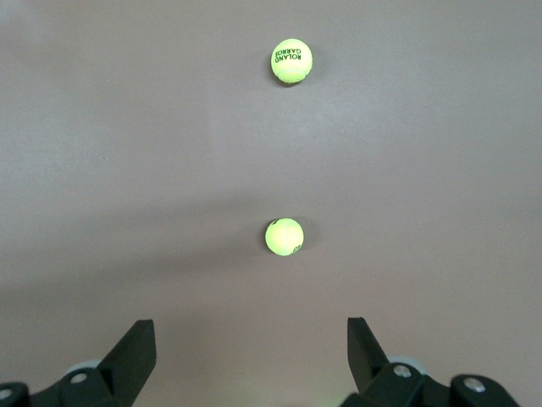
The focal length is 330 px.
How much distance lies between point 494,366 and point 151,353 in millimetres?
802

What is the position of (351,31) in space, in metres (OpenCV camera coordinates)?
(0.135, -0.300, 0.565)

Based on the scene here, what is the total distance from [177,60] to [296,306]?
510 mm

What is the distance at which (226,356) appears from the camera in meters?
0.673

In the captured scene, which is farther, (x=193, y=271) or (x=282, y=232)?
(x=193, y=271)

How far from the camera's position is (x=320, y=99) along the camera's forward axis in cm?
58.4

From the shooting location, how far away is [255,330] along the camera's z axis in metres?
0.663

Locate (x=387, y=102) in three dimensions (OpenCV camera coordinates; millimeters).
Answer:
(206, -184, 587)

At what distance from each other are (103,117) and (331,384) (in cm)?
69.4

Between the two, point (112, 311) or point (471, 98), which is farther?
point (112, 311)

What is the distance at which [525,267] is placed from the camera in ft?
2.126

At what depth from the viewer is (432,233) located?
63.2cm

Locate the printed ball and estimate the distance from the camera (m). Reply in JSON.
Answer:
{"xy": [290, 60], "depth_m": 0.527}

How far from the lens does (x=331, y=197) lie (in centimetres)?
61.7

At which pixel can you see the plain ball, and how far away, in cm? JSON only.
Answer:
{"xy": [284, 236], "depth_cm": 58.2}

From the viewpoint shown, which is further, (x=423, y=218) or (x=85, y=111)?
(x=423, y=218)

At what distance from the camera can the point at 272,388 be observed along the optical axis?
0.689m

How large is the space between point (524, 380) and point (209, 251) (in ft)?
2.364

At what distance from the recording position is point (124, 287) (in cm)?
64.2
